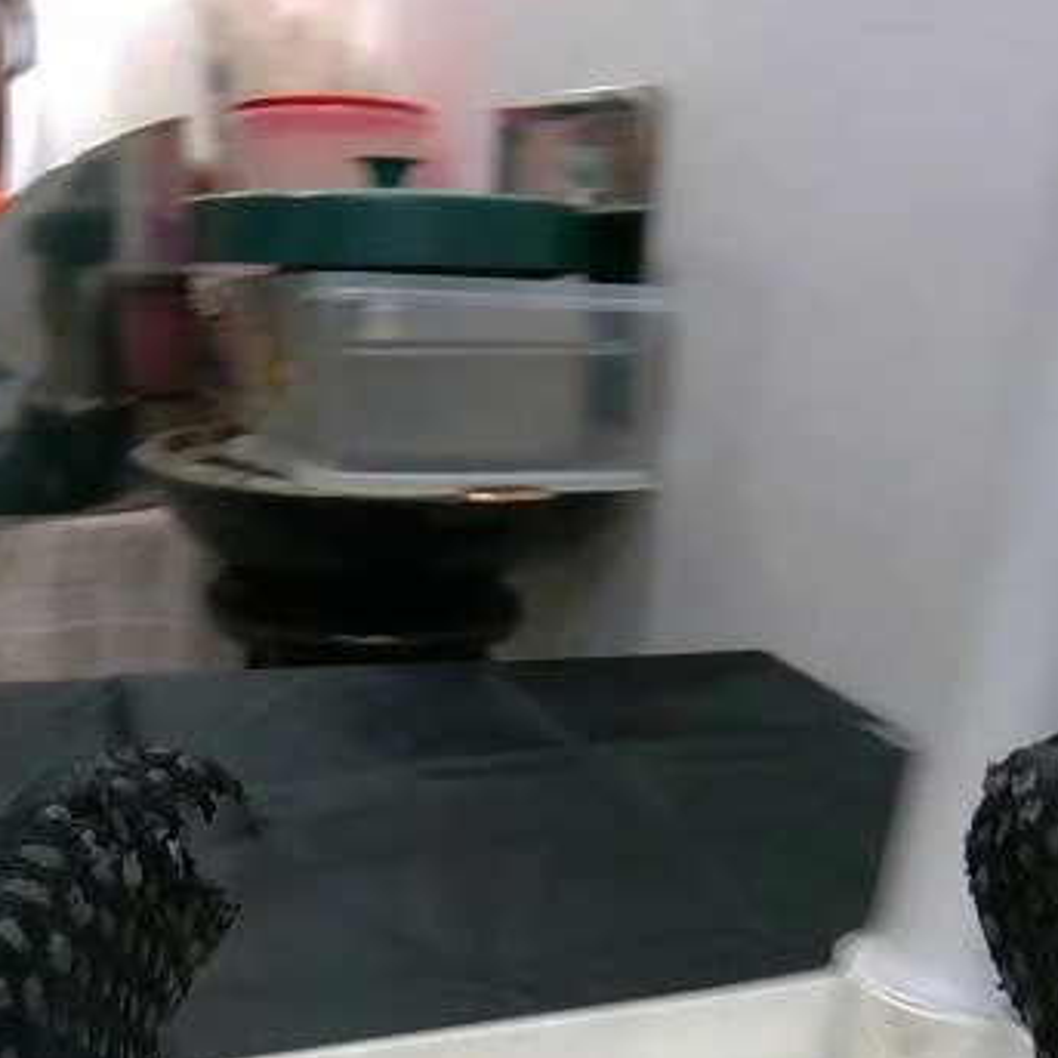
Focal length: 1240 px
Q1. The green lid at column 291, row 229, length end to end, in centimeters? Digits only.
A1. 30.2

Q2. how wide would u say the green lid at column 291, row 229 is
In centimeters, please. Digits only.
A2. 5.4

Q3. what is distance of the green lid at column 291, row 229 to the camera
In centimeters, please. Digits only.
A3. 88.2

